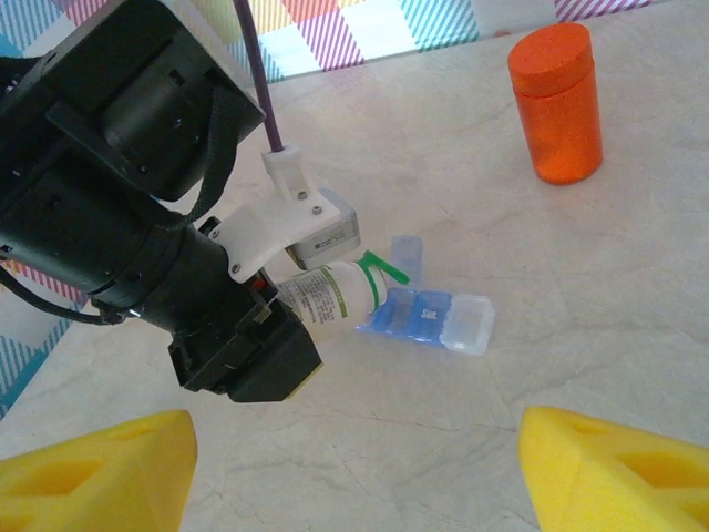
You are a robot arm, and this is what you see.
is the pale-blue pill-box strip at pixel (x=425, y=318) on the left or right of the robot's hand in this shot? Answer in JSON.
Answer:
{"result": "right"}
Is the green flip cap at pixel (x=388, y=270) at a distance of more than 10 cm from the gripper's fingertips, in a straight line? Answer in JSON.
Answer:
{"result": true}
Could you work out how the bottle at pixel (x=332, y=293) must move to reach the green flip cap at pixel (x=388, y=270), in terms of the camera's left/right, up/down and forward/back? Use centimetres. Use signs: + is right and down and forward. Answer in JSON.
Answer:
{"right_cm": 4.0, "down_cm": -1.4, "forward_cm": 3.1}
If the gripper travels 27 cm the way it's pointing, do its fingertips pass the point level with the pale-blue pill-box strip at pixel (x=425, y=318)? Answer in JSON.
Answer:
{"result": true}
